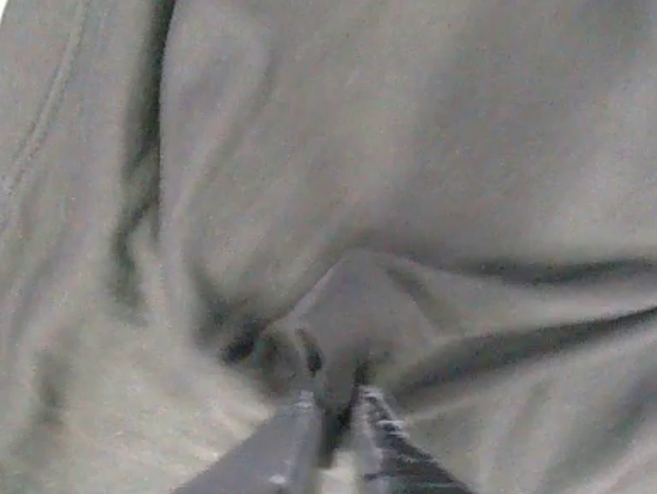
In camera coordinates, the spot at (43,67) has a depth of 6 inches.
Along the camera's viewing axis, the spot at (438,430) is 6 inches out.
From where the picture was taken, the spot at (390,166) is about 6 inches away.
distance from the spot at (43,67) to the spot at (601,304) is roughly 6 inches
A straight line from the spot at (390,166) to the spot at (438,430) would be 3 inches long.
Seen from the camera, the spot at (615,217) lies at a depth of 6 inches.
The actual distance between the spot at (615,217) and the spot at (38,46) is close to 5 inches.
